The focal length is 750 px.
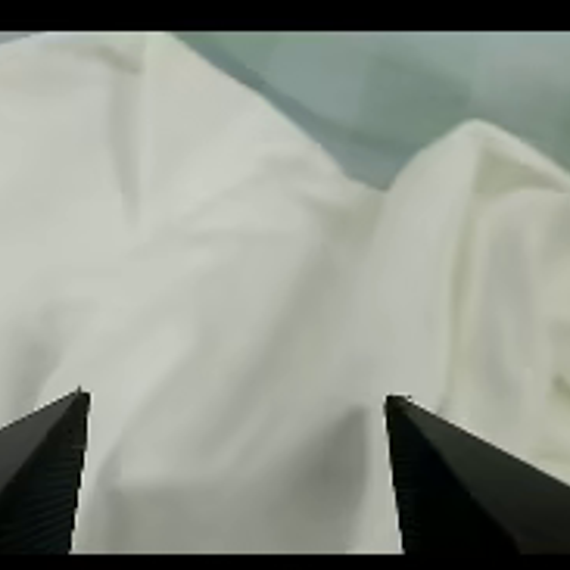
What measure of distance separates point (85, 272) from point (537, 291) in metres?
0.169

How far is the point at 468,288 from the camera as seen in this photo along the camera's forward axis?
28.4 cm

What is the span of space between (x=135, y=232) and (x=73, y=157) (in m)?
0.038

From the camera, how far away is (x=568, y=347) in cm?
28.7

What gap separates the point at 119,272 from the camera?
277mm

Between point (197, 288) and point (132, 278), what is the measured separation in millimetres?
25

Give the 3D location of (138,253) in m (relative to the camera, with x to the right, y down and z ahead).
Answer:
(-0.055, -0.012, 0.279)

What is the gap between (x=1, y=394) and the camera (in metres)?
0.268

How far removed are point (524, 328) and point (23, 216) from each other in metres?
0.193

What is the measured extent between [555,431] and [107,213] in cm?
19.0

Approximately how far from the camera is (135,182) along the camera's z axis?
0.284 metres

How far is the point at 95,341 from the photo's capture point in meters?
0.268

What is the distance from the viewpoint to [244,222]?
10.97 inches

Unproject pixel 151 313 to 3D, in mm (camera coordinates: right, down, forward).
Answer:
(-49, 10, 270)

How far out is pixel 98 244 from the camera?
0.280 meters

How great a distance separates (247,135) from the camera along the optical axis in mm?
288

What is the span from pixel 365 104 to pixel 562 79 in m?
0.081

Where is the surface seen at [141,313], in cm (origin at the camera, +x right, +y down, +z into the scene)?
(-5.2, 1.0, 27.0)
